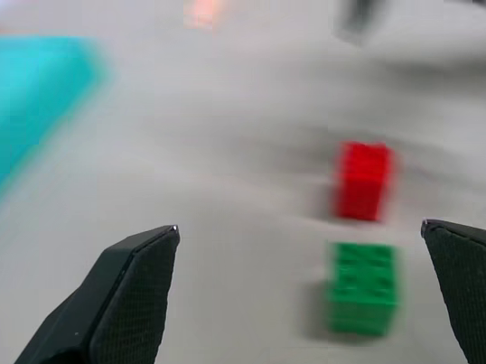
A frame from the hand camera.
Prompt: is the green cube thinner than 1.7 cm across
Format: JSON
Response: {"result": false}

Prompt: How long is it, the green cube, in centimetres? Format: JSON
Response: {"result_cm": 4.5}

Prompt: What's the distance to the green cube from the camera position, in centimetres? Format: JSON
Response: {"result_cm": 15.4}

